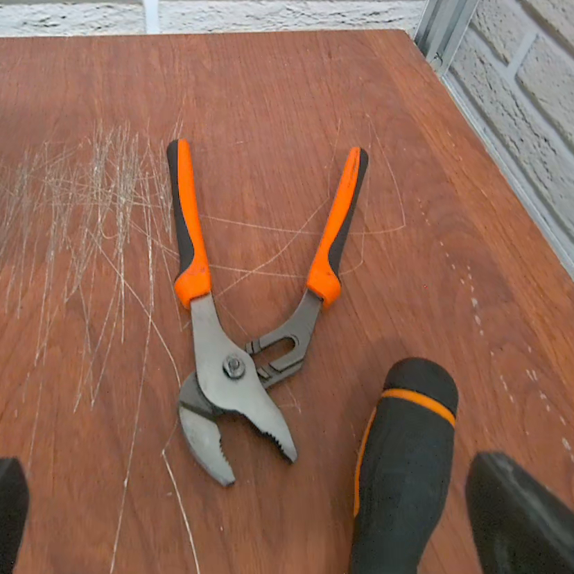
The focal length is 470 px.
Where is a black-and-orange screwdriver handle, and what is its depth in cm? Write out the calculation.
Location: (398, 480)
Edge pixels: (355, 496), (443, 509)
Apparent span = √((443 − 355)² + (509 − 496)²) = 89 px
True span ≈ 3.3 cm
Depth = focal length × true span ÷ apparent span = 470 × 3.3 ÷ 89 = 17.4 cm
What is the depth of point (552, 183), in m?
0.326
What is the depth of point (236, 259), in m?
0.268
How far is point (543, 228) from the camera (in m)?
0.341
